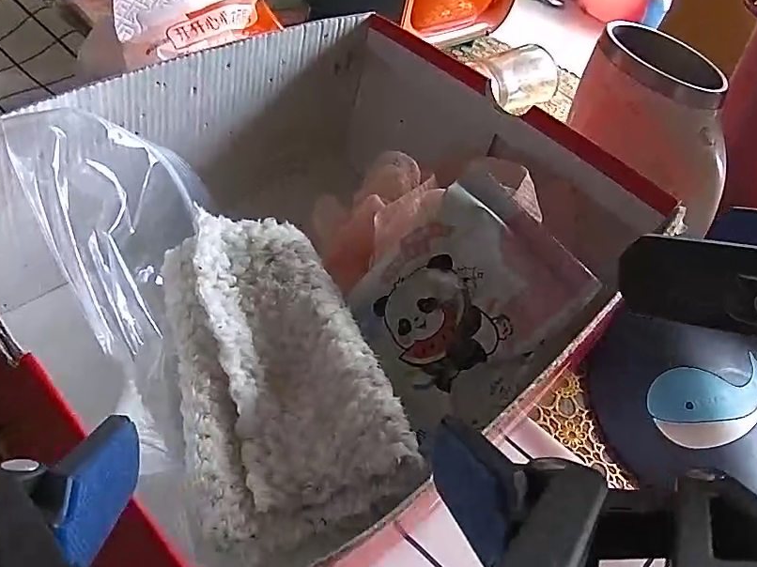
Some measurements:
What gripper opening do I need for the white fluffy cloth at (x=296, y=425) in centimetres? I'd say 7.4 cm.
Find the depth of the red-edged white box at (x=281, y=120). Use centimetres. That's 39.9 cm.
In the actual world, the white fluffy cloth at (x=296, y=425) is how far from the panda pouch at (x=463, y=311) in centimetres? Approximately 8.8 cm.
